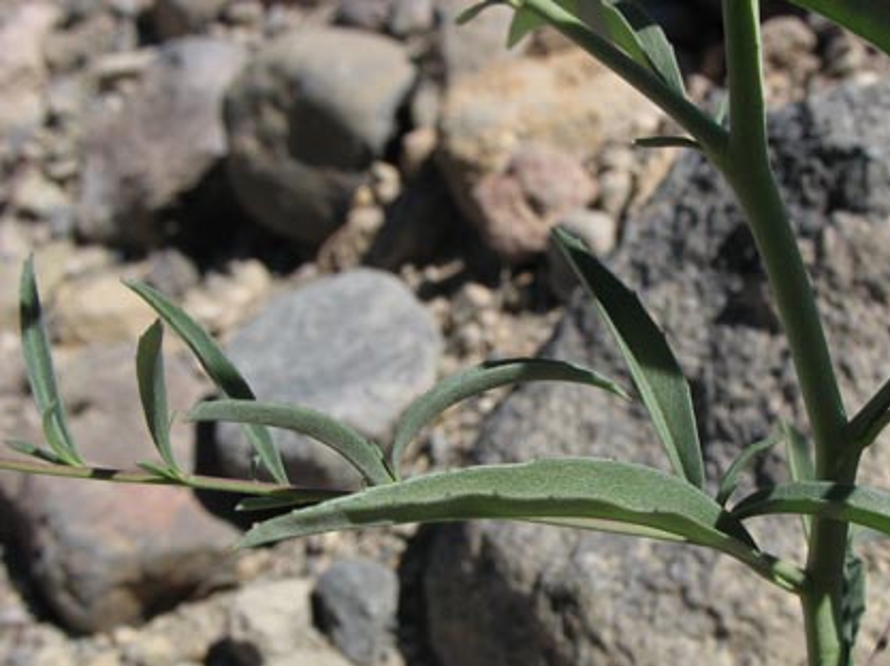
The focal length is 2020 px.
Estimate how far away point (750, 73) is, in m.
0.289
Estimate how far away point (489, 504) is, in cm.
27.2
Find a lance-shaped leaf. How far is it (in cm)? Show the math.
Location: (536, 502)
Opposite edges: (255, 528), (775, 562)
Apparent size = sqrt((775 - 255)^2 + (562 - 528)^2) = 521 px
Real size: about 7.1 cm
Depth = focal length * real size / apparent size = 2020 * 7.1 / 521 = 27.5 cm
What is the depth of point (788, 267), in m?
0.300
